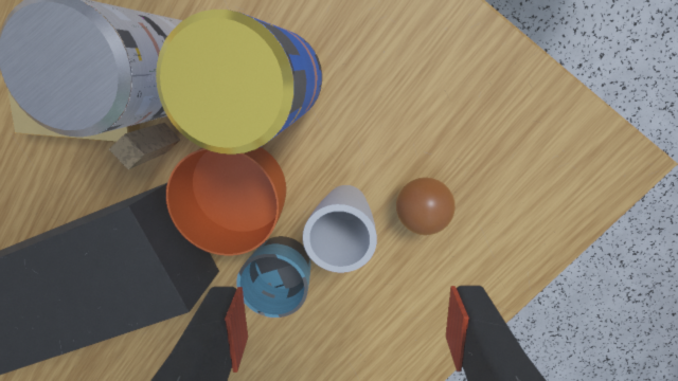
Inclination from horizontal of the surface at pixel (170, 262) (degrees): 90°
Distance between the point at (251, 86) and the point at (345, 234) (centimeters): 15.5 cm
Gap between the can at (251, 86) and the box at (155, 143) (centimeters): 6.1 cm
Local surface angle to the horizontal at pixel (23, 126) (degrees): 0°
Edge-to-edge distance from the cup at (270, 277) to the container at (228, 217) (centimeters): 0.6 cm
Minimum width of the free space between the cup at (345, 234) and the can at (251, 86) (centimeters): 5.4 cm
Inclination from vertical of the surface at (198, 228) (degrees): 3°
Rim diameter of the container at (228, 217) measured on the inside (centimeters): 8.0 cm
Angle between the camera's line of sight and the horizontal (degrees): 72°
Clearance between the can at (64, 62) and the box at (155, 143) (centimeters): 1.1 cm
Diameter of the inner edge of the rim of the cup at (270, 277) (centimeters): 5.0 cm
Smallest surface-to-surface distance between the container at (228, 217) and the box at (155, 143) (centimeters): 1.7 cm
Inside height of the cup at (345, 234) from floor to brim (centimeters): 6.5 cm
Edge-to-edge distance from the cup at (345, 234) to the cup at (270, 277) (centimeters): 2.7 cm
